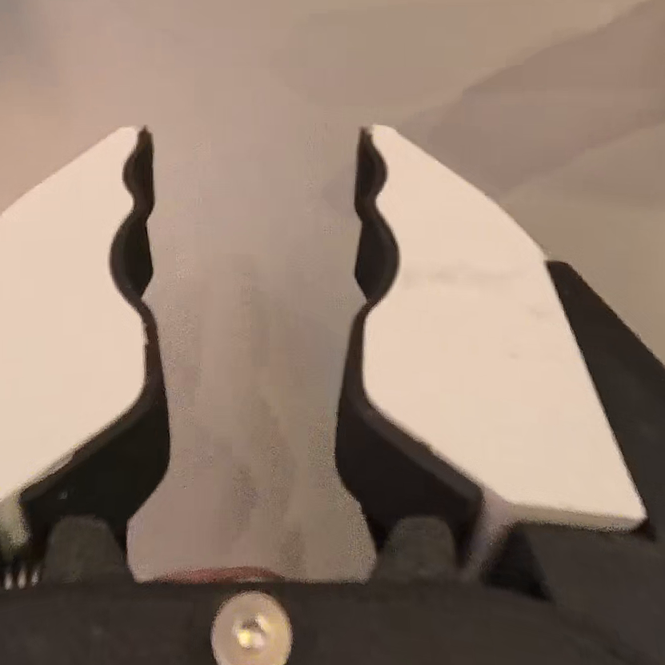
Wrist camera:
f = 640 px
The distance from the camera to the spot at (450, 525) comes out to 2.9 in.
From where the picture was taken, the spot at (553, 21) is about 7.4 in away.
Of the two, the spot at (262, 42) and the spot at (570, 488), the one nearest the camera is the spot at (570, 488).
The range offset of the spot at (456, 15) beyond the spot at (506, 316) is 4.1 in.
